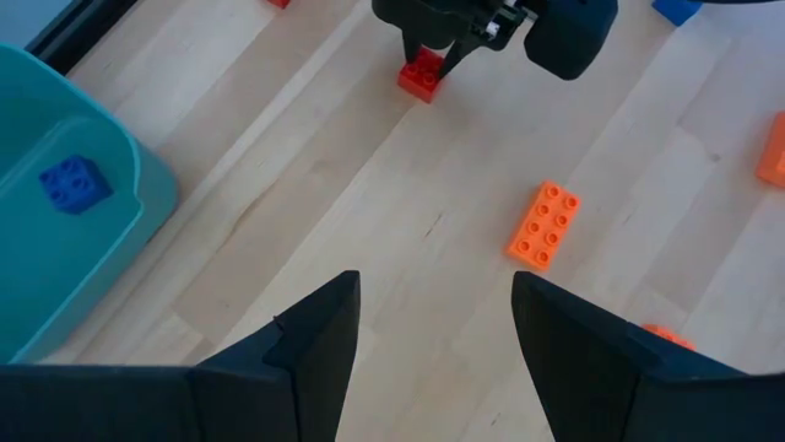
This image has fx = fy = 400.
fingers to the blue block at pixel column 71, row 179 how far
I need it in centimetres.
About 31.1 centimetres
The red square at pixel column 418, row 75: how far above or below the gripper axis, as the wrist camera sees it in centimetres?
Up: 5.9 centimetres
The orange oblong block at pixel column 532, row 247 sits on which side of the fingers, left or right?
Right
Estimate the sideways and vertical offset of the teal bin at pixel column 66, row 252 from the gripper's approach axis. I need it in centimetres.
Left: 26.5 centimetres / down: 6.8 centimetres
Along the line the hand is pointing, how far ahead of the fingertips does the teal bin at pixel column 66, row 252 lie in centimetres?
About 18.0 centimetres
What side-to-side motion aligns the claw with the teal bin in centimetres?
Left: 26.5 centimetres
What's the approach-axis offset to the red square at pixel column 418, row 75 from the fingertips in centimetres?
About 24.3 centimetres
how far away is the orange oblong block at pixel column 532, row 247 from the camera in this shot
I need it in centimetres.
About 30.2 centimetres
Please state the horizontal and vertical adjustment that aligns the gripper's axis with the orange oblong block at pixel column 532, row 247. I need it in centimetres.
Right: 9.3 centimetres / down: 6.4 centimetres
